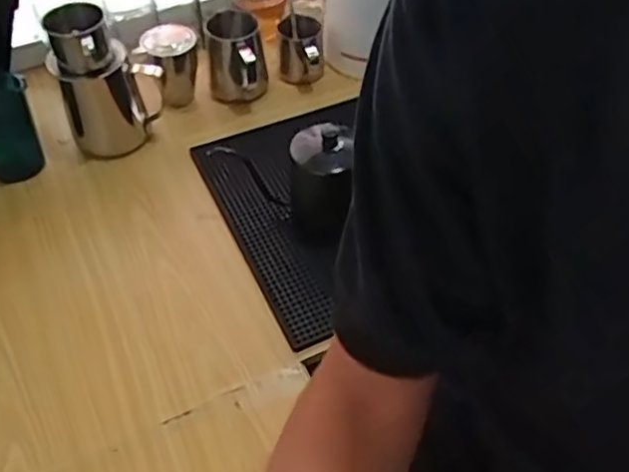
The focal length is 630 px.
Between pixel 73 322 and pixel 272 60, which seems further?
pixel 272 60

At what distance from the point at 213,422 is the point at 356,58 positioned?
1.593ft

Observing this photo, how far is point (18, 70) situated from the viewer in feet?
2.72

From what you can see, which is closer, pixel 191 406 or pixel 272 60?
pixel 191 406

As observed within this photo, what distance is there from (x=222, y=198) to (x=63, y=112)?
0.769ft

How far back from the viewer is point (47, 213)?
2.309ft

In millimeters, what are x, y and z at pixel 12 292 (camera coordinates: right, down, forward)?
(-309, 58, 650)

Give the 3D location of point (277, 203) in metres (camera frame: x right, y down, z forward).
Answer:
(-0.039, -0.035, 0.667)

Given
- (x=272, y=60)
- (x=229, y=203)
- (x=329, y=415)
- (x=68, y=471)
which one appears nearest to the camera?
(x=329, y=415)

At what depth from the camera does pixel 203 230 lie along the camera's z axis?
688 mm

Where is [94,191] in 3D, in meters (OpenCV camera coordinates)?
(-0.246, -0.050, 0.708)

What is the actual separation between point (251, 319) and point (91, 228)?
213 millimetres

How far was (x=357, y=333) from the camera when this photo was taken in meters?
0.33

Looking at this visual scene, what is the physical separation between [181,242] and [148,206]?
0.06 metres

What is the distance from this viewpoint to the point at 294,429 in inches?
14.99

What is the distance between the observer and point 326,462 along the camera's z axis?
36.9cm

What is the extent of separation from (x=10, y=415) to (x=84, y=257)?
0.18 m

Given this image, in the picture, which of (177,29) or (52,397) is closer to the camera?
(52,397)

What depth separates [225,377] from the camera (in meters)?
0.56

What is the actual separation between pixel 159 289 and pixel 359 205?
1.286 feet

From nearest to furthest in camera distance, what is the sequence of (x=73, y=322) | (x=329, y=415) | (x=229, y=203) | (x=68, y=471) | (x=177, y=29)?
(x=329, y=415)
(x=68, y=471)
(x=73, y=322)
(x=229, y=203)
(x=177, y=29)

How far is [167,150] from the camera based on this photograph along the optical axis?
0.74 m

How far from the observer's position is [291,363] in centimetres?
56.6
